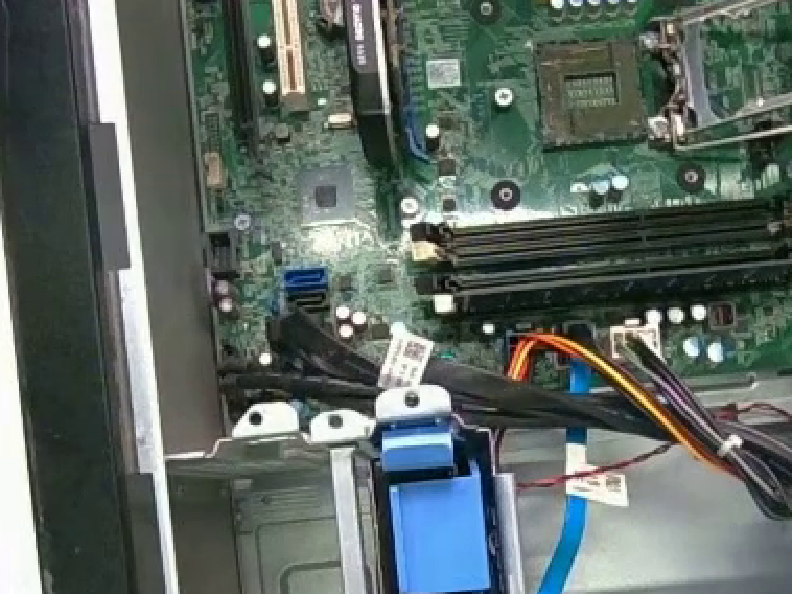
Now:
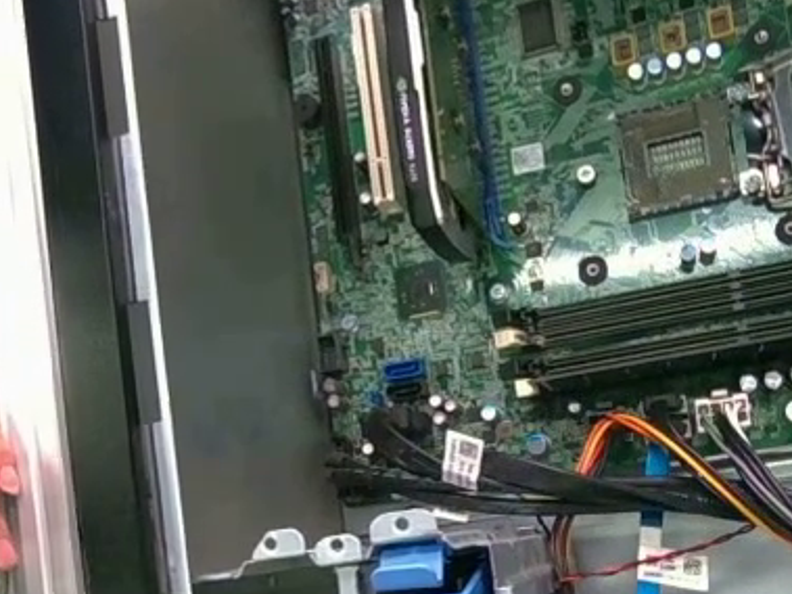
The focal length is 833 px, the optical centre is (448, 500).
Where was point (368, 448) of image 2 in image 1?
[266, 358]
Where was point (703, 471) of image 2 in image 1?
[633, 390]
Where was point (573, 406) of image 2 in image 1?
[487, 327]
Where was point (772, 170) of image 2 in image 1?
[677, 119]
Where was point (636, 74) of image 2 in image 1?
[557, 4]
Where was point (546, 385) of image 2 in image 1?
[465, 303]
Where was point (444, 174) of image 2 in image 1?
[393, 61]
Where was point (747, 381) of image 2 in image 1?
[652, 314]
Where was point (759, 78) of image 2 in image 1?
[670, 29]
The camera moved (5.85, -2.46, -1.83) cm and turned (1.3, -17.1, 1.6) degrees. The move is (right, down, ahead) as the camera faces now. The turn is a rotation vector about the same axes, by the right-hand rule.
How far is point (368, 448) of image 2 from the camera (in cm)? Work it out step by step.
Same point in image 1: (266, 358)
Lens distortion: small
Corrected for the turn = (266, 358) rotated by (-1.3, 17.1, -1.6) degrees = (514, 382)
Parallax in x = 514 - 368 = 146 px
Pixels from centre = 514 - 448 = 66 px
Depth = (focal length × move right - pixels from centre × move ahead) / parallax = (833 × 5.85 - 66 × (-1.83)) / 146 = (4873.05 - (-120.78)) / 146 = 4993.83 / 146 = 34.2 cm
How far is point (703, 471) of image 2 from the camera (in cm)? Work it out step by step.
Same point in image 1: (633, 390)
Lens distortion: small
Corrected for the turn = (633, 390) rotated by (-1.3, 17.1, -1.6) degrees = (917, 388)
Parallax in x = 917 - 703 = 214 px
Pixels from centre = 917 - 448 = 469 px
Depth = (focal length × move right - pixels from centre × move ahead) / parallax = (833 × 5.85 - 469 × (-1.83)) / 214 = (4873.05 - (-858.27)) / 214 = 5731.32 / 214 = 26.8 cm
